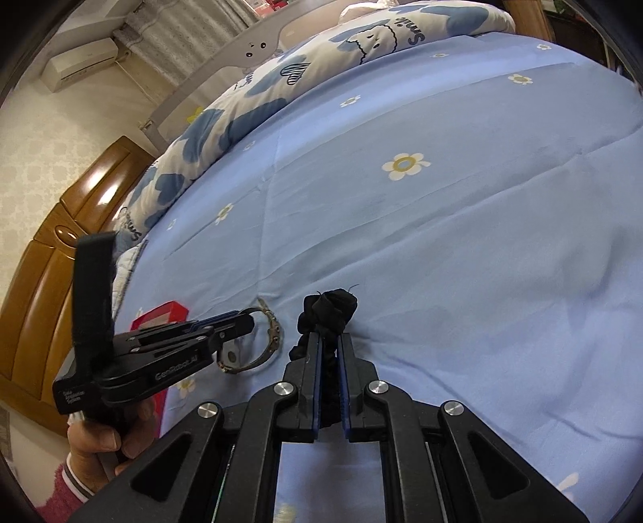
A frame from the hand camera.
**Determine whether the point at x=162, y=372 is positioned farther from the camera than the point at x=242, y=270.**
No

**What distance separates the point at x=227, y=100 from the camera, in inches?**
26.4 inches

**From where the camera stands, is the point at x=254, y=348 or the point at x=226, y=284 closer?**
The point at x=254, y=348

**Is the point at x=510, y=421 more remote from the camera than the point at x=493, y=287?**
No

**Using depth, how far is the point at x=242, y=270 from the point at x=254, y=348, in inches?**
4.4 inches

